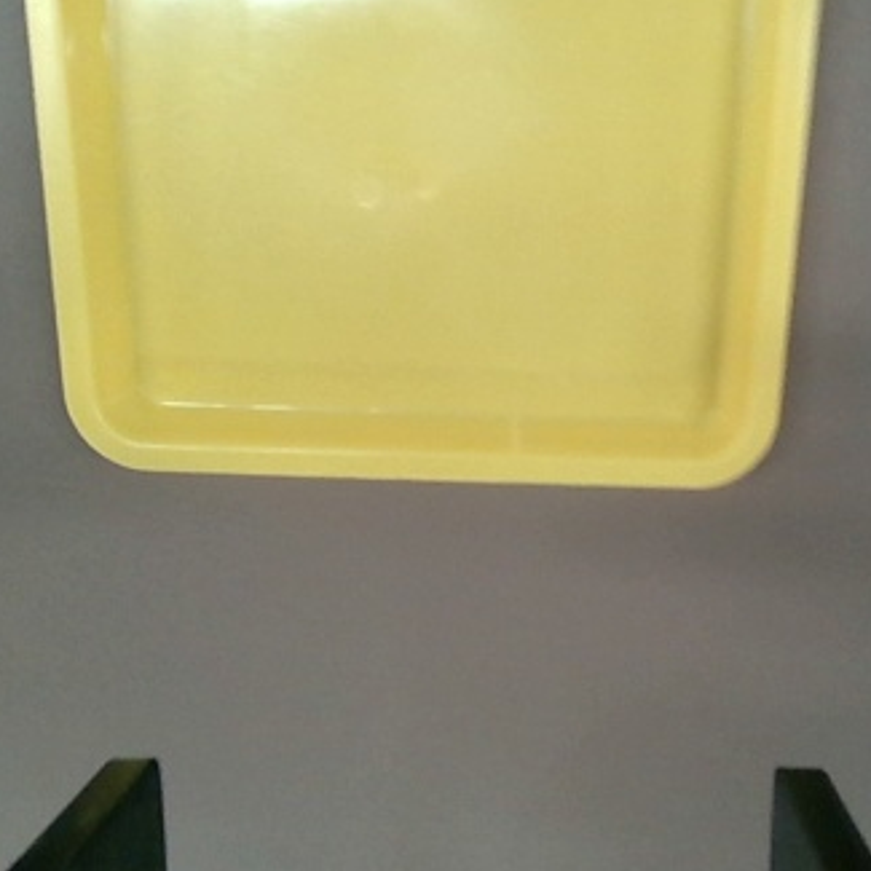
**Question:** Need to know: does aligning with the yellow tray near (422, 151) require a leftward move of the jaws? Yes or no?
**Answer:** yes

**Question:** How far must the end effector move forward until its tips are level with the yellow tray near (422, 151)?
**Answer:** roughly 0.330 m

